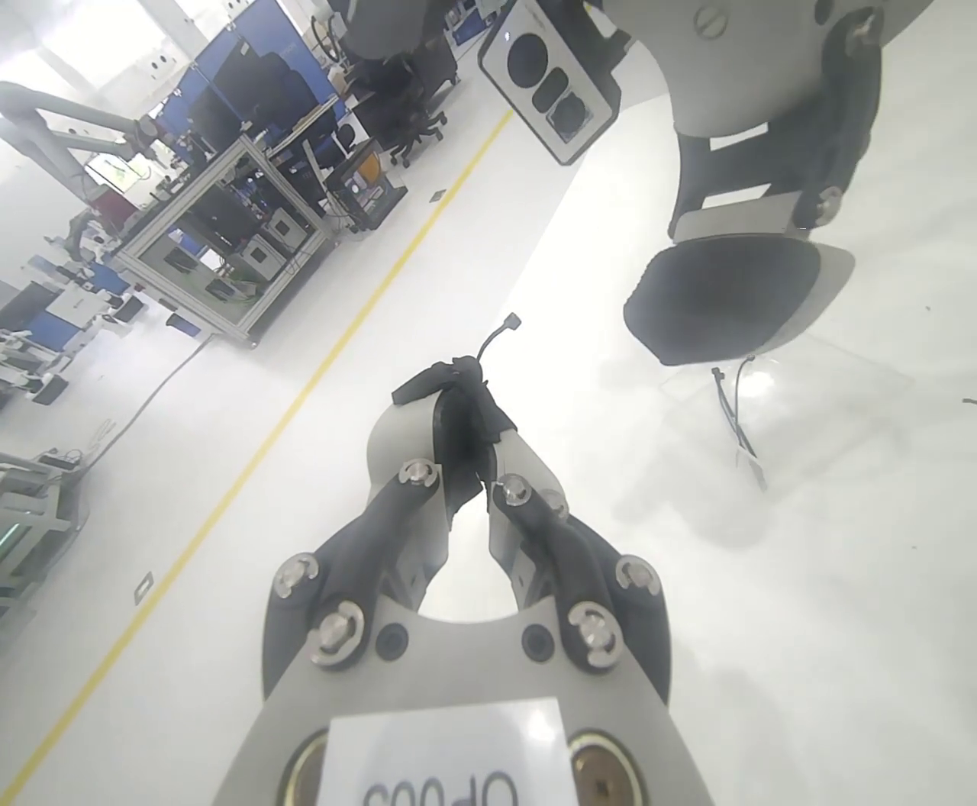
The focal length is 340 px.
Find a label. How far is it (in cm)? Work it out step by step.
Pixel: (500, 754)
Opposite edges: (327, 752), (568, 752)
Apparent size = 568 − 327 = 241 px
Physical size ≈ 3.4 cm
Distance = focal length × physical size ÷ apparent size = 340 × 3.4 ÷ 241 = 4.8 cm
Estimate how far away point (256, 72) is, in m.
2.451
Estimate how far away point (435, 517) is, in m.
0.093
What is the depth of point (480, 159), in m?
2.463
